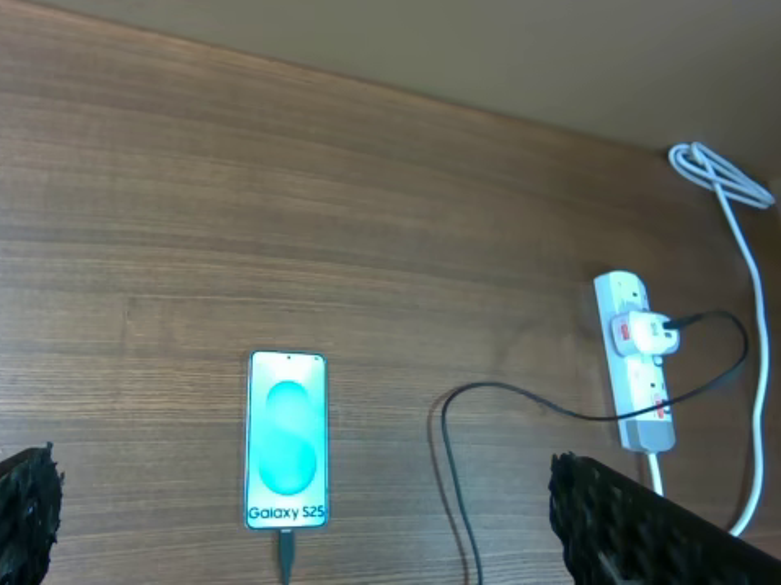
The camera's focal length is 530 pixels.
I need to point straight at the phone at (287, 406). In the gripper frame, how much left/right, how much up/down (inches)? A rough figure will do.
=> Left: 1 in / down: 9 in.
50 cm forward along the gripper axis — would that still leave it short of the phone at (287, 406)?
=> No.
